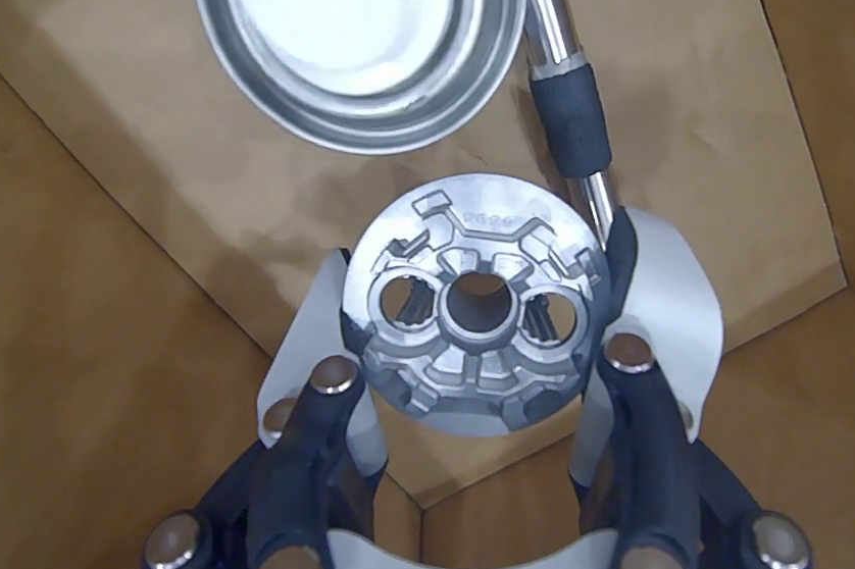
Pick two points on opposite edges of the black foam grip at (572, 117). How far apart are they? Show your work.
Real size ≈ 3.4 cm
Edge pixels: (560, 76), (590, 174)
Apparent size = sqrt((590 - 560)^2 + (174 - 76)^2) = 102 px
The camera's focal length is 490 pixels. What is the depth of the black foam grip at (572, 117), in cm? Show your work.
Depth = focal length * real size / apparent size = 490 * 3.4 / 102 = 16.3 cm
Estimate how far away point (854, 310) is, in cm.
20.2
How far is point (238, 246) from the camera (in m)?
0.188
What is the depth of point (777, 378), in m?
0.196
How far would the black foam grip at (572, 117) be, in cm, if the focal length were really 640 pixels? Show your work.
Depth = focal length * real size / apparent size = 640 * 3.4 / 102 = 21.3 cm
